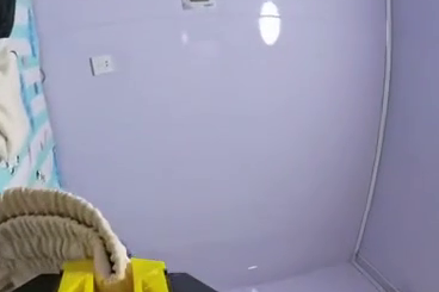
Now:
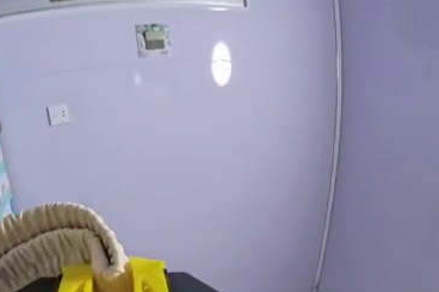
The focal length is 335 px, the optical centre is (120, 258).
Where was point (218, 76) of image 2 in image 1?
[265, 33]
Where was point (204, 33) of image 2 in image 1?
out of view
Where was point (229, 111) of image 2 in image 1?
[274, 69]
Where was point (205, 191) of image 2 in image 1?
[248, 146]
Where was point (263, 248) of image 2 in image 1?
[304, 210]
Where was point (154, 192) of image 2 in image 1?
[196, 145]
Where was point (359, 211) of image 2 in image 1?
[403, 180]
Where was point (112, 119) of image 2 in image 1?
[155, 70]
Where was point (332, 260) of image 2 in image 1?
[373, 229]
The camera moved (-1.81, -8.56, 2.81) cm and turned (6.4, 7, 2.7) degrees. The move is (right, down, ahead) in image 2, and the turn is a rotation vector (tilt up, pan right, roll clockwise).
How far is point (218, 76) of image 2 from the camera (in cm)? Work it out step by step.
Match in image 1: (265, 33)
Lens distortion: too large to triangulate
Depth by eye ≈ 202.5 cm
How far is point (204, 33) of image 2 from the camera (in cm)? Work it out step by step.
Match in image 1: out of view, so can't triangulate
Depth by eye ≈ 187.6 cm
